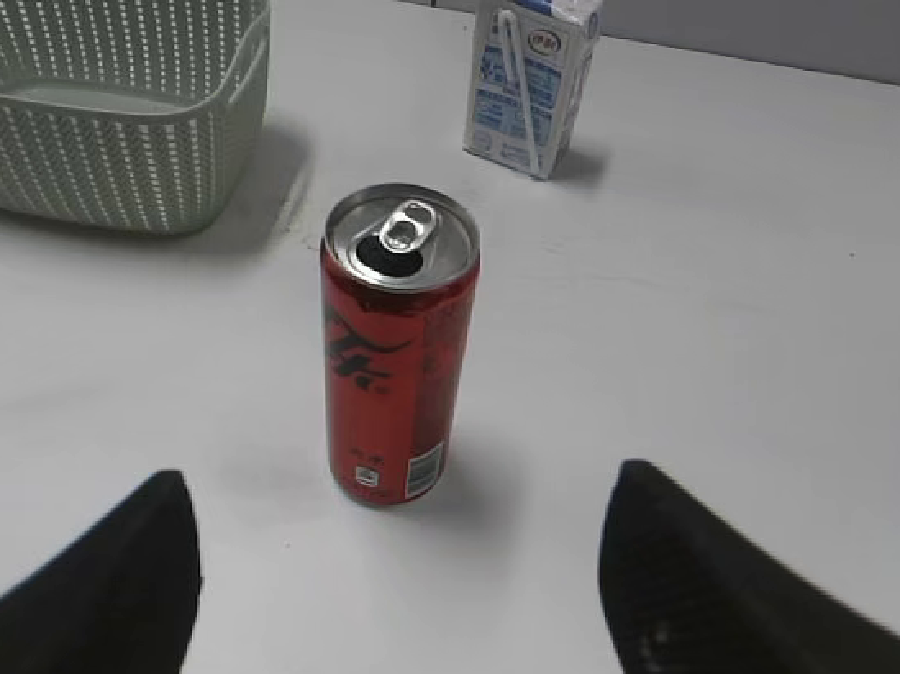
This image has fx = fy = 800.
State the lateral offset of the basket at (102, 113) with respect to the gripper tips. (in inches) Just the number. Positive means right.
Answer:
-5.3
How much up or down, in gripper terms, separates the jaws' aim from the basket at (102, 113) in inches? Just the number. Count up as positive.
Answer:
0.9
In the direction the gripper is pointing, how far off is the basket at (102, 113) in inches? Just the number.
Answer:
11.5
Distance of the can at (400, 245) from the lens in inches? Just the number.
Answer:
10.3
